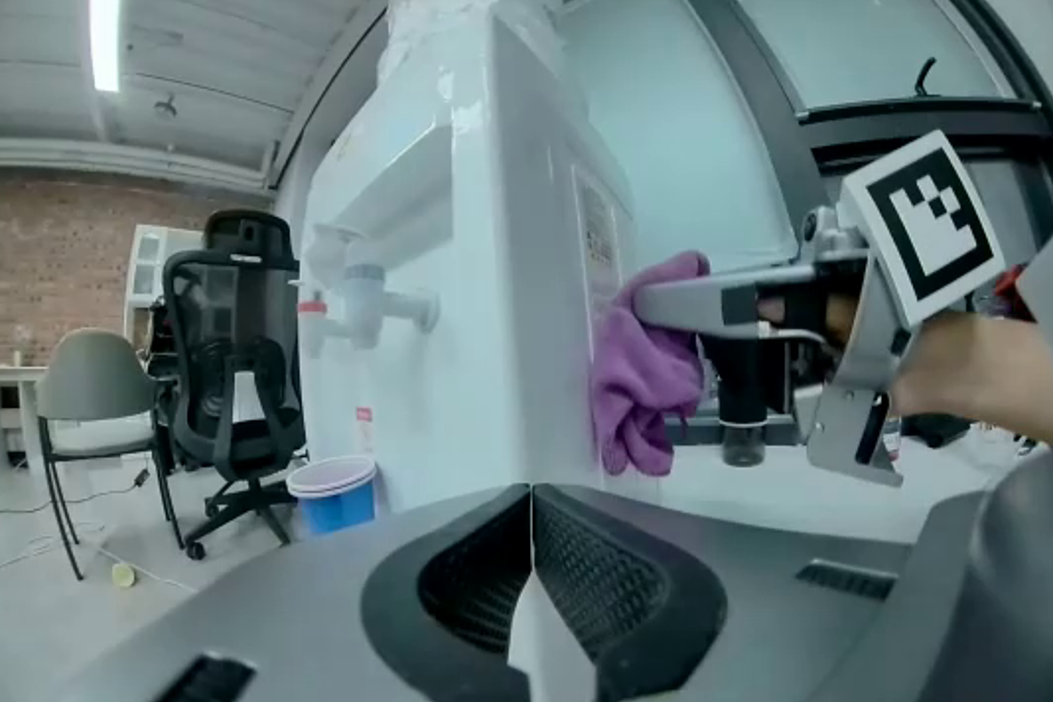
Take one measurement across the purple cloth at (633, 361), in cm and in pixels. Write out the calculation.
Physical span ~ 6.4 cm
Edges: (594, 359), (701, 366)
Apparent span = sqrt((701 - 594)**2 + (366 - 359)**2) = 107 px
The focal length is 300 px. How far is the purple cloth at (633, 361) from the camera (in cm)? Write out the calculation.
Depth = focal length * physical span / apparent span = 300 * 6.4 / 107 = 17.9 cm
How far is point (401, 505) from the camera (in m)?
0.211
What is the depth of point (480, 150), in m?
0.121
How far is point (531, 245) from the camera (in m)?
0.134
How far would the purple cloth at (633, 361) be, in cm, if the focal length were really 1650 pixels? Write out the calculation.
Depth = focal length * physical span / apparent span = 1650 * 6.4 / 107 = 98.7 cm
